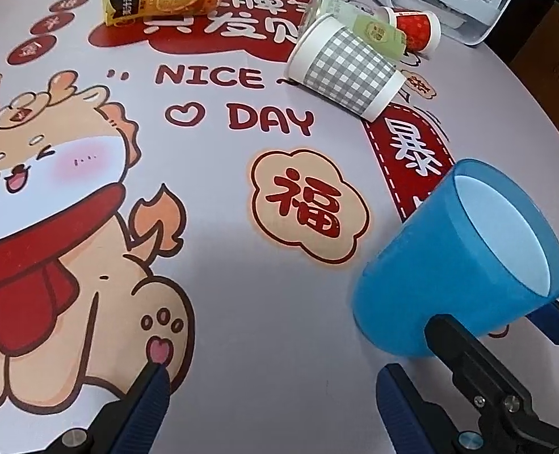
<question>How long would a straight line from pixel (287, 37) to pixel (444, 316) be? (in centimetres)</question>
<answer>35.2</answer>
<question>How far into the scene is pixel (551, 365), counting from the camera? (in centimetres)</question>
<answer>21.7</answer>
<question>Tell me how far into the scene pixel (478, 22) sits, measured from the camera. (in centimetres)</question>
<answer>53.5</answer>
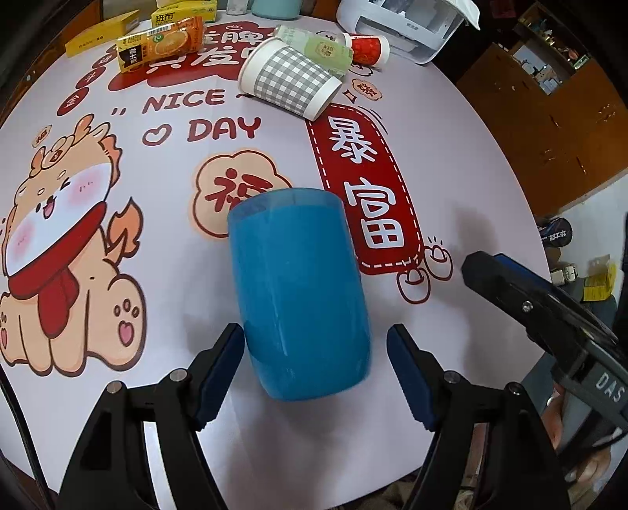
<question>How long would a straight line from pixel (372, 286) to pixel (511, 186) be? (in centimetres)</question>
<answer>46.8</answer>
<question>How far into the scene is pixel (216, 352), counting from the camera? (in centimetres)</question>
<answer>8.9</answer>
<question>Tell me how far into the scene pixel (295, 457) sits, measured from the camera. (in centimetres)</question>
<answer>13.1</answer>
